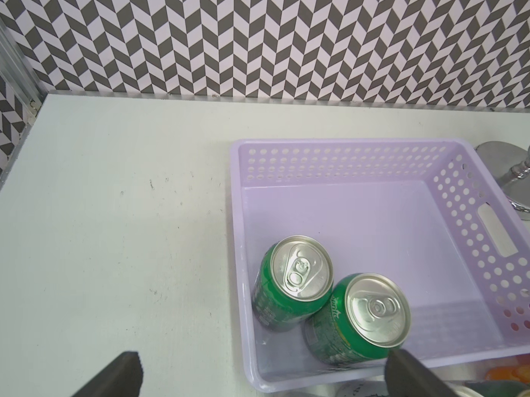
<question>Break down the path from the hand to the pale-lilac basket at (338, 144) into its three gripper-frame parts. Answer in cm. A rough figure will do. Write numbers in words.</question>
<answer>right: twelve centimetres; up: one centimetre; forward: twenty-eight centimetres</answer>
